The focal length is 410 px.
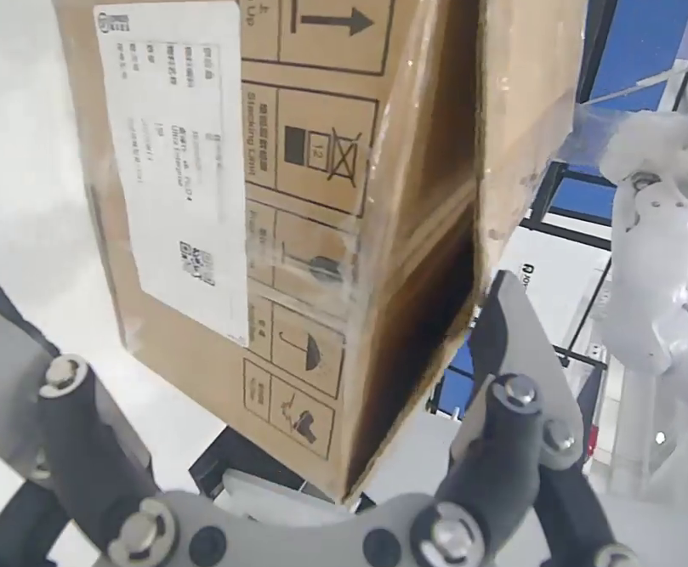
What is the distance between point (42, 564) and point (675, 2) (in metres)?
3.077

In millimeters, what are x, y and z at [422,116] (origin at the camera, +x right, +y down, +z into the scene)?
(19, -41, 99)

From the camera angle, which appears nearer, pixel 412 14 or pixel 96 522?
pixel 96 522

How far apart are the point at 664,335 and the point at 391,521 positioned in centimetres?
55.9

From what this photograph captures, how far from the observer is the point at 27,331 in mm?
75

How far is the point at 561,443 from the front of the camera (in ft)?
0.275

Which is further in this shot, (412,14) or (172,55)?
(172,55)

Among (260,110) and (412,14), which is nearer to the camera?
(412,14)

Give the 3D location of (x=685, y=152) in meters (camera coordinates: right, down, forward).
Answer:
(0.275, -0.105, 0.338)

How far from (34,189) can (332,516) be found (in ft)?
1.957

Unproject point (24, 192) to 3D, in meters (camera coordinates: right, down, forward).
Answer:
(-0.134, -0.038, 0.153)

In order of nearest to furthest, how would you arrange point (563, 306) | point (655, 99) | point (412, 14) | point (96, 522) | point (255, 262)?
point (96, 522)
point (412, 14)
point (255, 262)
point (655, 99)
point (563, 306)

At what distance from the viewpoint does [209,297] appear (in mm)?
170

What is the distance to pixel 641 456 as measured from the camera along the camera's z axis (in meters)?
4.039

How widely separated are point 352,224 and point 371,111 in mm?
32

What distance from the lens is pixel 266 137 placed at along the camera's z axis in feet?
0.390

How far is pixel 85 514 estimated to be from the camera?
5.9 centimetres

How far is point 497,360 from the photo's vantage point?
10.2 cm

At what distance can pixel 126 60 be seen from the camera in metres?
0.131

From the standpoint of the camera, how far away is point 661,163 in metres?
0.363

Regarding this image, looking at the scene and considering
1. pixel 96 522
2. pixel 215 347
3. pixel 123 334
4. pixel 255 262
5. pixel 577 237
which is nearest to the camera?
pixel 96 522

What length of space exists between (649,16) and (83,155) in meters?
2.983

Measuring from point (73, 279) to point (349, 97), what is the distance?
166 millimetres
